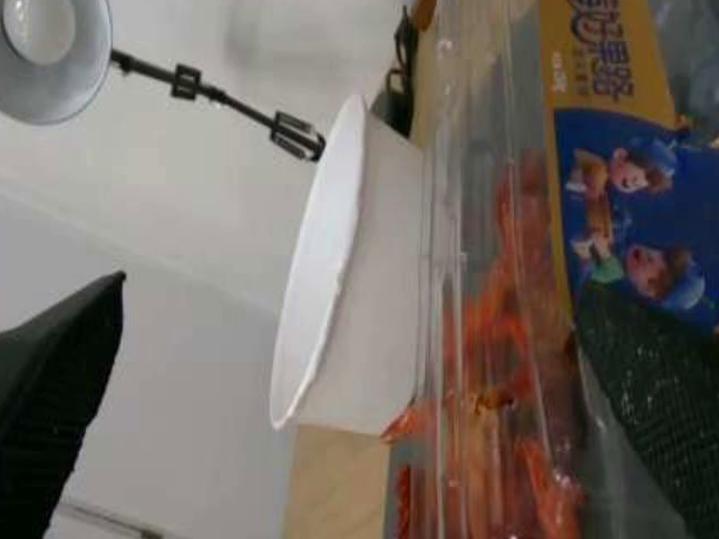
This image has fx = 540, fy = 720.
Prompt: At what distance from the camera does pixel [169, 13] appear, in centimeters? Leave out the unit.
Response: 75.6

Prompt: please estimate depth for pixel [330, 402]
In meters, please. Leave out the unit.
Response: 0.399

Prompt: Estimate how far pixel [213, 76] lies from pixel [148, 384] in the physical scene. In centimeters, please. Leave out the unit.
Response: 56.3

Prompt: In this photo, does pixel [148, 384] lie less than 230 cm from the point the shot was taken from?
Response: Yes

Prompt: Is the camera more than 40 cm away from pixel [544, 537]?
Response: No

